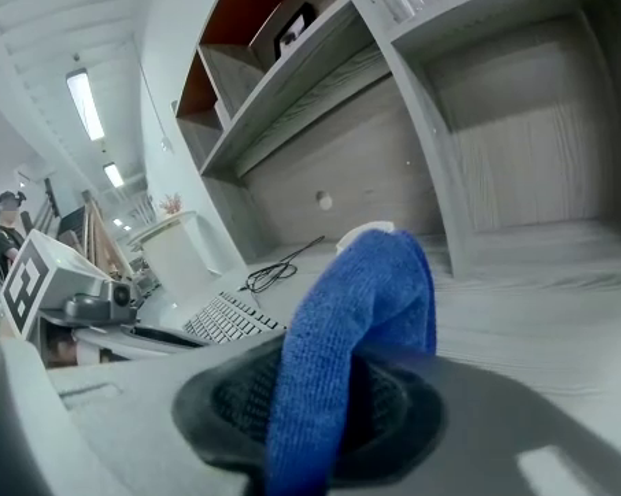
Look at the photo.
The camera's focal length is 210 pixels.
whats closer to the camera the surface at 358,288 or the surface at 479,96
surface at 358,288
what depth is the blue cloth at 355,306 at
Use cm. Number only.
8.1
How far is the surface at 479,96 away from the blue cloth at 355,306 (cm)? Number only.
32.3
